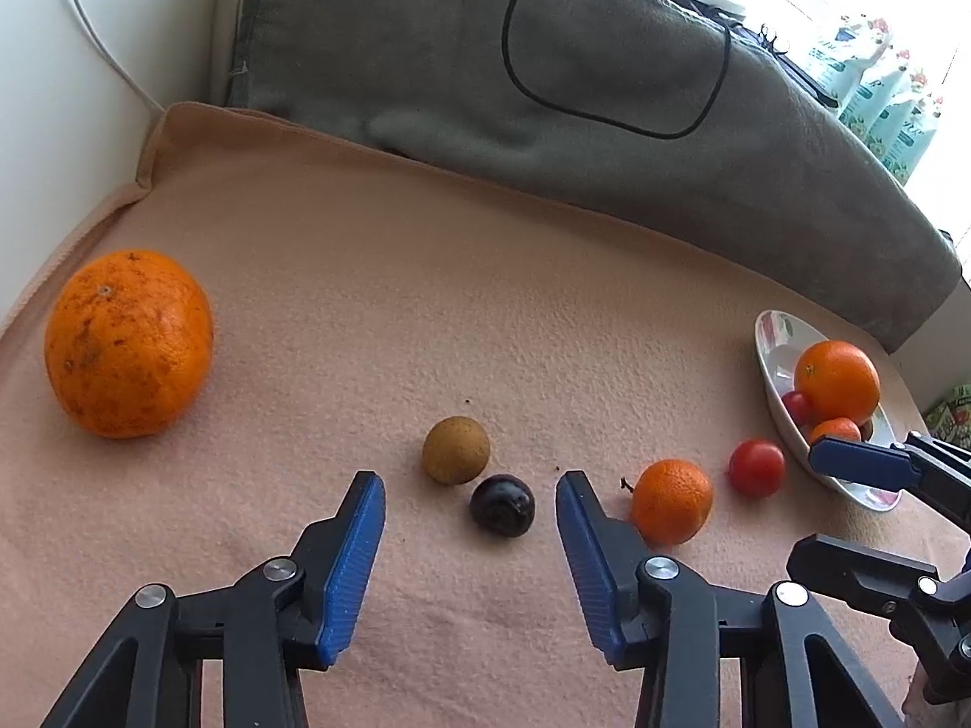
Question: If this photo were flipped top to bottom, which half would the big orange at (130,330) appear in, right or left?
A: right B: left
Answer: B

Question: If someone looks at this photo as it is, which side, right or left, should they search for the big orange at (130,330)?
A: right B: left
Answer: B

